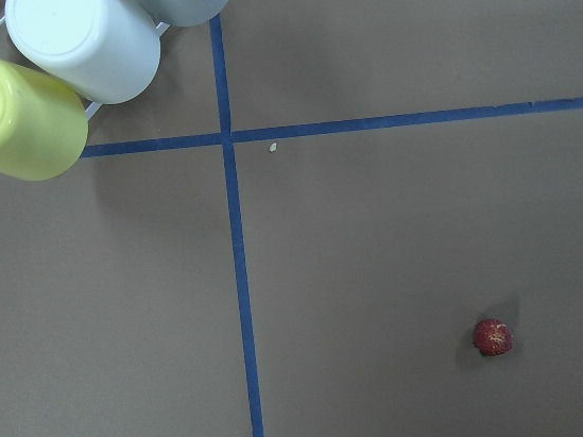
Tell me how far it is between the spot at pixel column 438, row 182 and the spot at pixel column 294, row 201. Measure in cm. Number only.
12

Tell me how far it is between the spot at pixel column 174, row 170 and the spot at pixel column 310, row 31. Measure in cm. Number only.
17

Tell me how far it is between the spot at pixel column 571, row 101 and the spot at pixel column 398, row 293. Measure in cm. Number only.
22

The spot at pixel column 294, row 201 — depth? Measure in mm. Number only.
427

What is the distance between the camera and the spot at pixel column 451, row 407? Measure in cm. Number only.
43

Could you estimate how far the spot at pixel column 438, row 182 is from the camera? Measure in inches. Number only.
17

